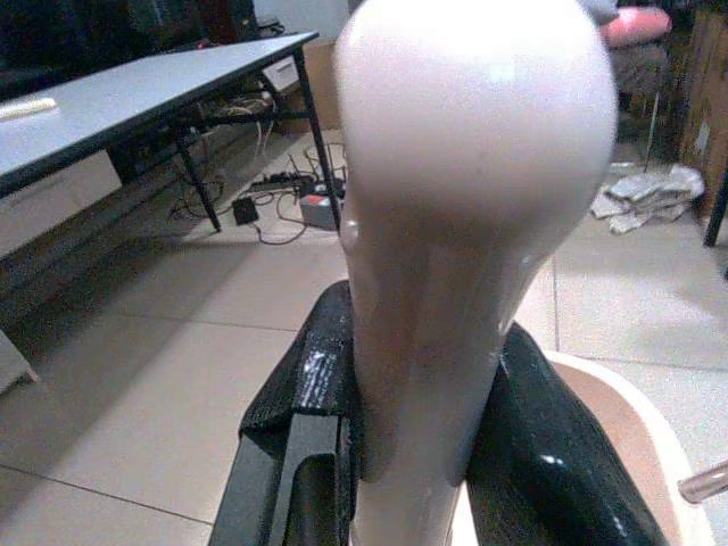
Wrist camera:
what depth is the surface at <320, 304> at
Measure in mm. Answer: 73 mm.
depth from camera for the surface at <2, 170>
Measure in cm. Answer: Estimated at 63.1 cm.
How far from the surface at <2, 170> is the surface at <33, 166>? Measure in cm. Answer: roughly 3.6 cm
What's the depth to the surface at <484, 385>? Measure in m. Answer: Maybe 0.062 m.
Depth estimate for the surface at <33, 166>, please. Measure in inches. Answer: I'd say 25.8 in.
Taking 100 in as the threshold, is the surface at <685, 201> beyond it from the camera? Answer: no
